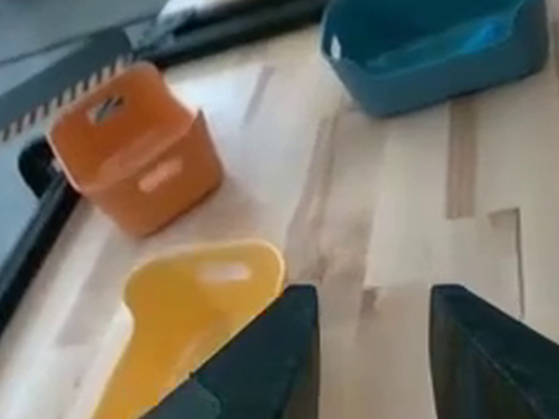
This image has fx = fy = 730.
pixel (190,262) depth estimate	40 cm
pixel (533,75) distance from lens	48 cm
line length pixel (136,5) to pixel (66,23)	47 cm
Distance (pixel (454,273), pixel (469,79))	16 cm
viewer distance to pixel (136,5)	358 cm
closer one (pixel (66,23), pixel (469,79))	pixel (469,79)
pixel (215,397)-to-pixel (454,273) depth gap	32 cm
